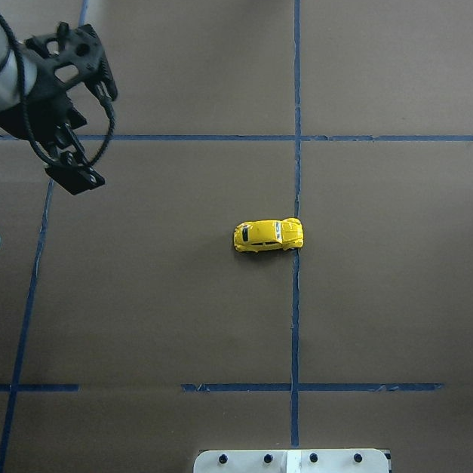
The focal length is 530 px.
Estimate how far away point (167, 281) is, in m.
0.81
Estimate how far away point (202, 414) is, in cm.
74.0
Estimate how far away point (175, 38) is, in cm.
97.2
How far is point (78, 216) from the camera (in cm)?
84.5
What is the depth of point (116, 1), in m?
0.99
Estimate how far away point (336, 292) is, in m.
0.80
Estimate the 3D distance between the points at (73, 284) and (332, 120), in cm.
49.0
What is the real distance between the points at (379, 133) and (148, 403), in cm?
55.3
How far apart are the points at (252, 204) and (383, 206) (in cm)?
21.3
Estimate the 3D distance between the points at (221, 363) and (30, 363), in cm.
27.6
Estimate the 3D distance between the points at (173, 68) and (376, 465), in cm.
71.8
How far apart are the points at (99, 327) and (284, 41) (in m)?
0.58
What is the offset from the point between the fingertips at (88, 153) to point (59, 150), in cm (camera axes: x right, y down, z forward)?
1.4, 0.7, -10.9
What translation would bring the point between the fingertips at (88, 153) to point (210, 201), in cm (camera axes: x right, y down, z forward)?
12.2, 6.2, 18.3
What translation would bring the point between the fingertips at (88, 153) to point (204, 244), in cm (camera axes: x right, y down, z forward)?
11.8, 12.8, 15.3
